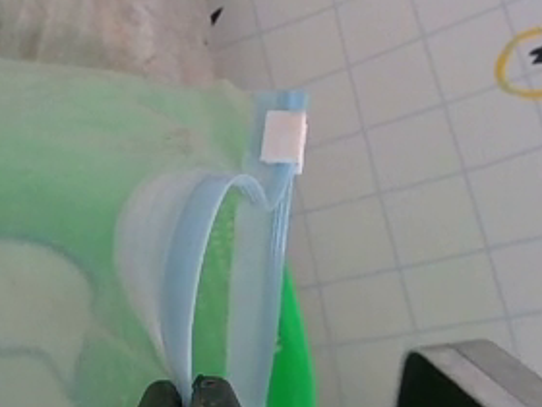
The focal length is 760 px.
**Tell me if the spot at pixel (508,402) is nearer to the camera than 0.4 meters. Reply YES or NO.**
YES

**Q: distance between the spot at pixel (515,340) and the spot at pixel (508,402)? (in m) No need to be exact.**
around 0.59 meters

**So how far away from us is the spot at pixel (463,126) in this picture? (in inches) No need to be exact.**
around 30 inches

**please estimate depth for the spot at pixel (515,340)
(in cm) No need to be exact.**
around 73 centimeters

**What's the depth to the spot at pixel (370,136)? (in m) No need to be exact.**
around 0.81 meters

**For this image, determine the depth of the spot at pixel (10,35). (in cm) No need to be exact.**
around 52 centimeters

